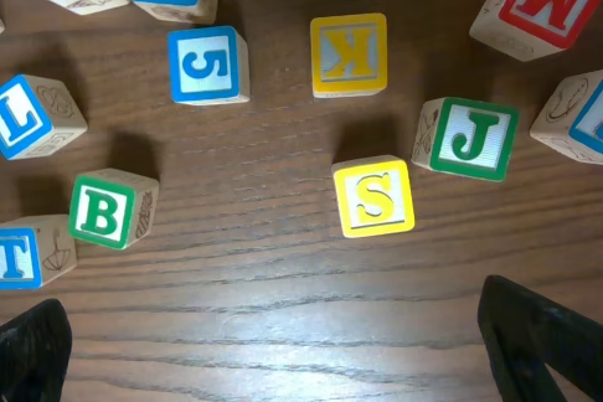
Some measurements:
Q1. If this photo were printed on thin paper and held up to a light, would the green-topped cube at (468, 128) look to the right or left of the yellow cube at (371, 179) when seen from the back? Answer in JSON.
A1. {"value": "left"}

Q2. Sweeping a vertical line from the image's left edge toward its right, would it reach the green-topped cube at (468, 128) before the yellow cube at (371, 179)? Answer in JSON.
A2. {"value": "no"}

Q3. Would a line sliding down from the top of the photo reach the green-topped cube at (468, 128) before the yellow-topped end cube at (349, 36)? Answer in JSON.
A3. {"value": "no"}

